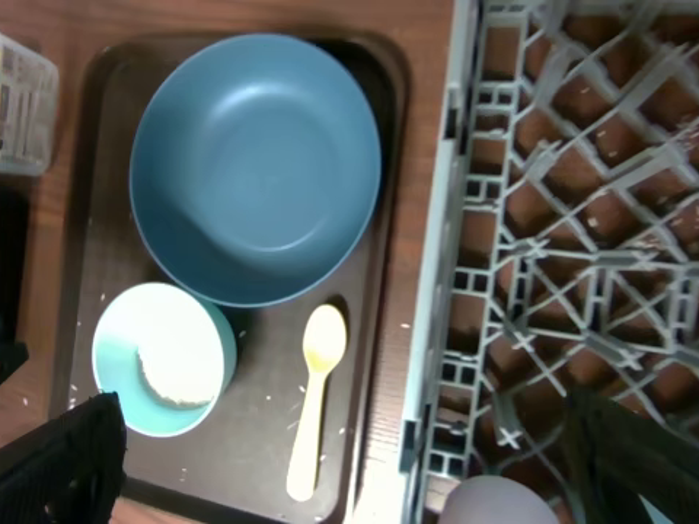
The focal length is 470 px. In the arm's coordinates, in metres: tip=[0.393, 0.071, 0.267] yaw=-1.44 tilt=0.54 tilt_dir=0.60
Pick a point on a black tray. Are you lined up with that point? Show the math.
Black tray: pixel (208, 473)
Where the gripper would land: (419, 336)
Error right in the image ≈ -0.190 m
Error up in the image ≈ -0.135 m
Image right, in the arm's axes = (cos(yaw), sin(yaw)) = (cos(-1.44), sin(-1.44)) = (0.130, -0.991)
Image up, in the arm's axes = (-sin(yaw), cos(yaw)) = (0.991, 0.130)
Move = error right × image right + error up × image up = -0.190 × (0.130, -0.991) + (-0.135) × (0.991, 0.130) = (-0.158, 0.171) m
Goal = tip + move = (0.393, 0.071) + (-0.158, 0.171) = (0.235, 0.242) m
Distance to move = √((-0.158)² + 0.171²) = 0.233 m
Lined up (within 0.02 m)? 0.233 ≥ 0.02, so no
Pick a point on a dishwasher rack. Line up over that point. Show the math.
Dishwasher rack: pixel (612, 270)
Where the gripper would land: (419, 336)
Error right in the image ≈ 0.120 m
Error up in the image ≈ 0.039 m
Image right, in the arm's axes = (cos(yaw), sin(yaw)) = (cos(-1.44), sin(-1.44)) = (0.130, -0.991)
Image up, in the arm's axes = (-sin(yaw), cos(yaw)) = (0.991, 0.130)
Move = error right × image right + error up × image up = 0.120 × (0.130, -0.991) + 0.039 × (0.991, 0.130) = (0.054, -0.114) m
Goal = tip + move = (0.393, 0.071) + (0.054, -0.114) = (0.447, -0.043) m
Distance to move = √(0.054² + (-0.114)²) = 0.126 m
Lined up to begin with (within 0.02 m)? 0.126 ≥ 0.02, so no
